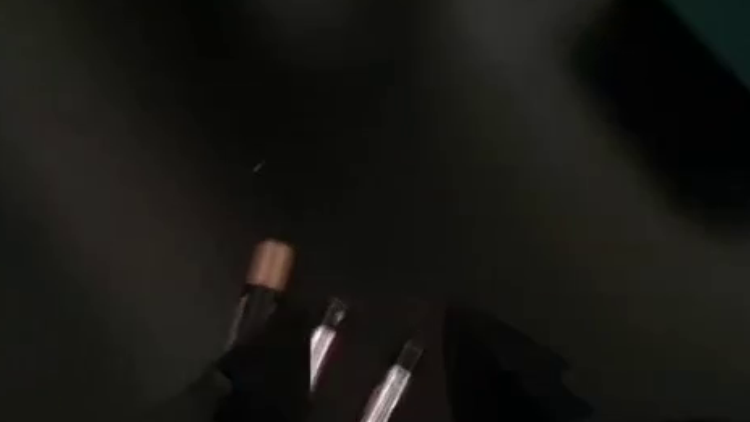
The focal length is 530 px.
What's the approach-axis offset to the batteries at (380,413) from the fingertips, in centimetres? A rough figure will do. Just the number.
4

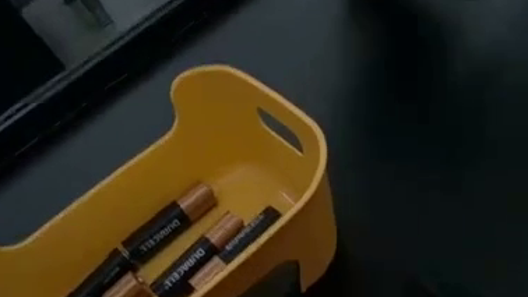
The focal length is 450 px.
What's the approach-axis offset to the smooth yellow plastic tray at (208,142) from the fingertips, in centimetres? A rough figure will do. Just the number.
13

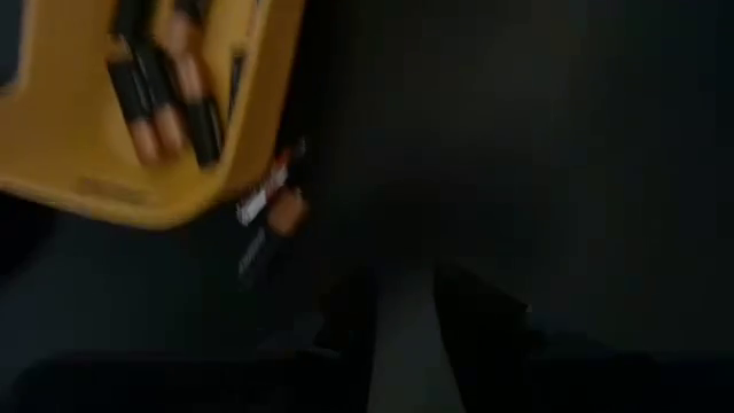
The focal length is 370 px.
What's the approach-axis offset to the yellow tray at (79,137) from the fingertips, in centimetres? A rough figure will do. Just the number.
6

